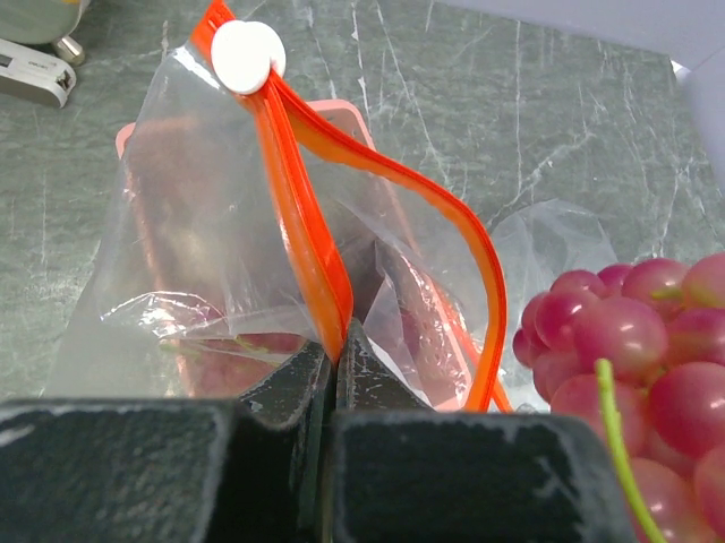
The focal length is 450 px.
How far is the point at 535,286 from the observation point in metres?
0.52

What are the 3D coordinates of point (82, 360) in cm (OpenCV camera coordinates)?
(-22.1, 6.8, 34.7)

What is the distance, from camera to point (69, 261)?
14.63 inches

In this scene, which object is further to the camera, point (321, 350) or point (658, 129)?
point (658, 129)

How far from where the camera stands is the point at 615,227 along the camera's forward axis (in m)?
0.60

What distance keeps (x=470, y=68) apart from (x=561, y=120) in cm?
15.3

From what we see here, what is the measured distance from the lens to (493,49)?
63.5 cm

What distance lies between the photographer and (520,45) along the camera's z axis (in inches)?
25.92

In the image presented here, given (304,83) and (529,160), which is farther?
(529,160)

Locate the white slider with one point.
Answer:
[247, 54]

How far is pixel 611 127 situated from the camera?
26.26 inches

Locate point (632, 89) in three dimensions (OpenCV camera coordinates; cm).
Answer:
(44.4, -30.2, 71.7)

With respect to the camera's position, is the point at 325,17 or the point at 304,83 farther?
the point at 325,17

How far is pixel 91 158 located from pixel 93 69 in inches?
3.96

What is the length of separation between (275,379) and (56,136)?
429mm

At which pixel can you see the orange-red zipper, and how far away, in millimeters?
[297, 204], 119 millimeters

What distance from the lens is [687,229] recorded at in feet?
2.13

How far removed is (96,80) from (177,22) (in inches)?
4.55

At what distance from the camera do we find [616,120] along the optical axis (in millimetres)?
676
